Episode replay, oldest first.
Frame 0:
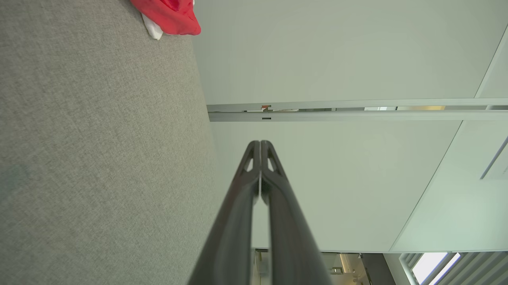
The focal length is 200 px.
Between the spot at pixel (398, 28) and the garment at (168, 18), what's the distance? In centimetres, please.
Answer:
65.3
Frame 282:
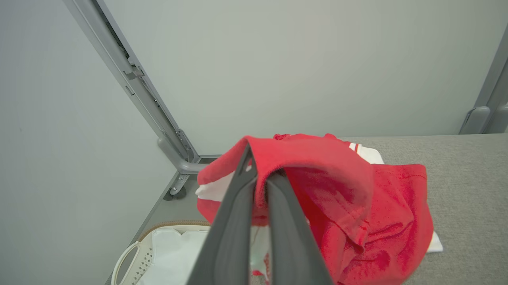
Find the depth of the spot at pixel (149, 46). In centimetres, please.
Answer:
58.8
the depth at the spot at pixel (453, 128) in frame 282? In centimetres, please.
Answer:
51.4
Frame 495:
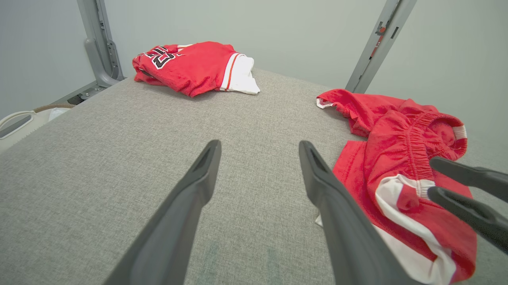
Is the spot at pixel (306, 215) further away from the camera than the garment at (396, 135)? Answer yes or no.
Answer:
no
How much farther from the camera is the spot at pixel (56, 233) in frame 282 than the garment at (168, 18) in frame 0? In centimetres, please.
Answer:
21.9
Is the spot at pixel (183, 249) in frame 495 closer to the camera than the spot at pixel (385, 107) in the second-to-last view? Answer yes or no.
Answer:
yes
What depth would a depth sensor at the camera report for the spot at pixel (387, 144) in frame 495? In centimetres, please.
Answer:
22.3
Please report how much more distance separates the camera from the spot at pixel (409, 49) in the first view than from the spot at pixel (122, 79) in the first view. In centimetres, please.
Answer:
39.1
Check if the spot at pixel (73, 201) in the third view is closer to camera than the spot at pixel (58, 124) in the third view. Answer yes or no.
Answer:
yes
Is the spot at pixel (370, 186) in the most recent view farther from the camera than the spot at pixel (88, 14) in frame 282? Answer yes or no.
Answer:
no
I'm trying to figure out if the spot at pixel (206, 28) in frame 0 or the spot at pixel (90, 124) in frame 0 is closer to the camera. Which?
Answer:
spot at pixel (90, 124) in frame 0
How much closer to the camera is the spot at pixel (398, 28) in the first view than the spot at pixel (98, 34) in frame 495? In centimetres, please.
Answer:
15.7
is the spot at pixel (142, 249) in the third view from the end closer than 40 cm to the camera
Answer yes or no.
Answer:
yes
